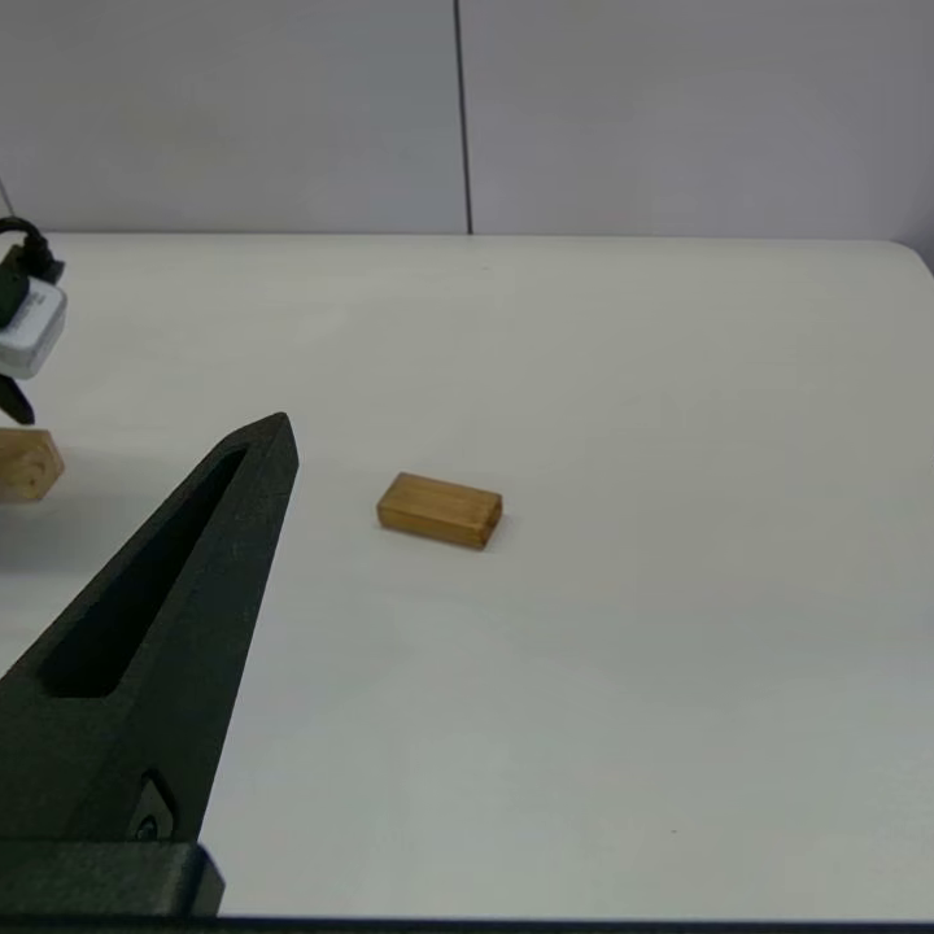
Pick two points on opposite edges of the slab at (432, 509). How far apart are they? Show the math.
Real span ≈ 5.9 cm
Edges: (380, 497), (497, 524)
Span in pixels = √((497 − 380)² + (524 − 497)²) = 120 px
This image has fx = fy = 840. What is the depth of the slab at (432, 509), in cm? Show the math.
Depth = focal length × real span ÷ span in pixels = 840 × 5.9 ÷ 120 = 41.3 cm
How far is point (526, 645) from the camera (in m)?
0.356
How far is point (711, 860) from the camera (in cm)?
28.3
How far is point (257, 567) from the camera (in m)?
0.108
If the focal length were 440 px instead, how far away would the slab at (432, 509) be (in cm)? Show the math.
Depth = focal length × real span ÷ span in pixels = 440 × 5.9 ÷ 120 = 21.6 cm
